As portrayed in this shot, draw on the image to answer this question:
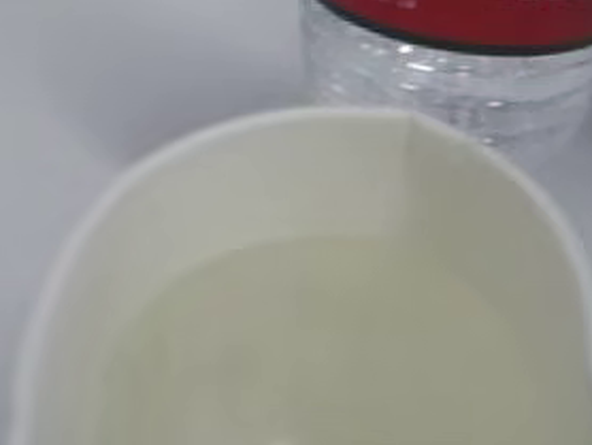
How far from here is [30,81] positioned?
1.075 feet

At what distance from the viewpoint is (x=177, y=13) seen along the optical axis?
14.34 inches

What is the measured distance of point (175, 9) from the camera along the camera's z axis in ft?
1.20

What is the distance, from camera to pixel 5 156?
0.992 feet

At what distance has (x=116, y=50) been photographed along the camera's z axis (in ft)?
1.13

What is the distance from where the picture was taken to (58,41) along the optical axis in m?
0.34
